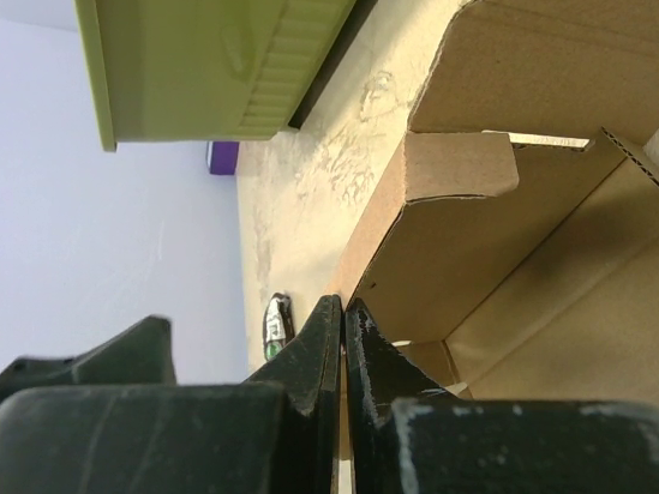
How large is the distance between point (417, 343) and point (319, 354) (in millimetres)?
129

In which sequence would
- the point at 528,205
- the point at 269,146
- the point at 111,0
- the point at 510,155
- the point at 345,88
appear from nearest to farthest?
the point at 510,155 → the point at 528,205 → the point at 111,0 → the point at 345,88 → the point at 269,146

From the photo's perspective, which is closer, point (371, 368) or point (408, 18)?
point (371, 368)

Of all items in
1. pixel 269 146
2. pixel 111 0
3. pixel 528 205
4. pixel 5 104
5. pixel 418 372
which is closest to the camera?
pixel 418 372

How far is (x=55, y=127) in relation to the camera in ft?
2.333

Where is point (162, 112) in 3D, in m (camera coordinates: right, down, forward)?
(-0.125, -0.102, 0.360)

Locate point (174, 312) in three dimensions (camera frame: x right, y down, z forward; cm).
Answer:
(-23.0, 9.7, 71.0)

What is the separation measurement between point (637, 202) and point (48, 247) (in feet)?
2.374

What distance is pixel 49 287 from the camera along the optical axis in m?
0.663

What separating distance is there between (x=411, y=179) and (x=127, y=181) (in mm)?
711

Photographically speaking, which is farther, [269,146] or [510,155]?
[269,146]

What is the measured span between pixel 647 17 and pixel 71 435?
4.94 inches

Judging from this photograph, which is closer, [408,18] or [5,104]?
[408,18]

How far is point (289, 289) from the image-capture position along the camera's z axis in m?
0.488

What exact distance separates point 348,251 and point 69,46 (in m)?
0.793

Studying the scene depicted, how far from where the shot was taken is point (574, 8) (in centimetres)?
9.3

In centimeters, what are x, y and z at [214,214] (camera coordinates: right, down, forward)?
(-18.3, -5.3, 76.3)

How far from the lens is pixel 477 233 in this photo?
0.495 ft

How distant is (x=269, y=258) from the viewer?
56.3cm

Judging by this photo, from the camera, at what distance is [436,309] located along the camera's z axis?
0.191 m

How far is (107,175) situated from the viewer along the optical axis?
2.367 ft

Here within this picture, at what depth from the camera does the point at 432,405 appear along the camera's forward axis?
3.3cm

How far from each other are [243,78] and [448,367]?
0.244m
